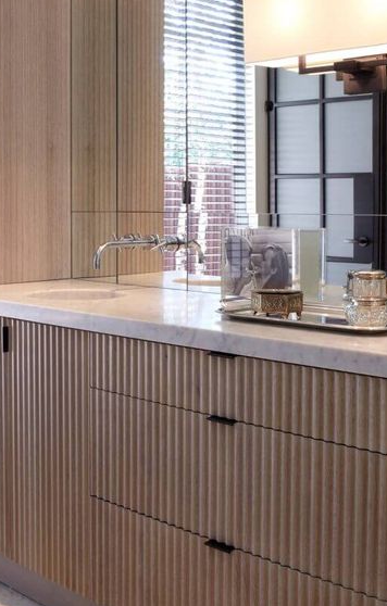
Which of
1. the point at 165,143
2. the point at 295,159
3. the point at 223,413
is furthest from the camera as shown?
the point at 165,143

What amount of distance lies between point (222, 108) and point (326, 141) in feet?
1.31

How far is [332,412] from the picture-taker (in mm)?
1662

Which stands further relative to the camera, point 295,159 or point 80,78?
point 80,78

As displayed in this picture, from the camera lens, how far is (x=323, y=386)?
5.48 ft

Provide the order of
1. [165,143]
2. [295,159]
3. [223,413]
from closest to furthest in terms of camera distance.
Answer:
[223,413], [295,159], [165,143]

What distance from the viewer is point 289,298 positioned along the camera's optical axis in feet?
6.63

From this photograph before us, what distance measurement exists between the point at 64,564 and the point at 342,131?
1.31 meters

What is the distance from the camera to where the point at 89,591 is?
223 cm

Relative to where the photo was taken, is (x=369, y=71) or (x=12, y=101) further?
(x=12, y=101)

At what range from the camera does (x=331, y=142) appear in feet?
7.17

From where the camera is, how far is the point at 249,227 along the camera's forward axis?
2227 mm

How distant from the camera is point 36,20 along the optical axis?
2847 millimetres

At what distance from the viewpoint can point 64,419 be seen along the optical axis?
2.27 m

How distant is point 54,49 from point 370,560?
2009 millimetres

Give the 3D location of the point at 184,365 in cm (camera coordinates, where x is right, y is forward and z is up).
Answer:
(-2, 195, -14)

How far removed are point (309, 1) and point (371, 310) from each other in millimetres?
840

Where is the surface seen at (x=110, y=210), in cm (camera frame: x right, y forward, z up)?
(-28, 289, 31)

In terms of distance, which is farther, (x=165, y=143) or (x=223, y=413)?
(x=165, y=143)

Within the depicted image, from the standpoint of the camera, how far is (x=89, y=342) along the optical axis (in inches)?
85.9

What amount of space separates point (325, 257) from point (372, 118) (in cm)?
36

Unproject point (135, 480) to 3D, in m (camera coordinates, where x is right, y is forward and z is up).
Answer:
(-0.14, 2.08, -0.41)

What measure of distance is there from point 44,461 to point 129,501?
348mm
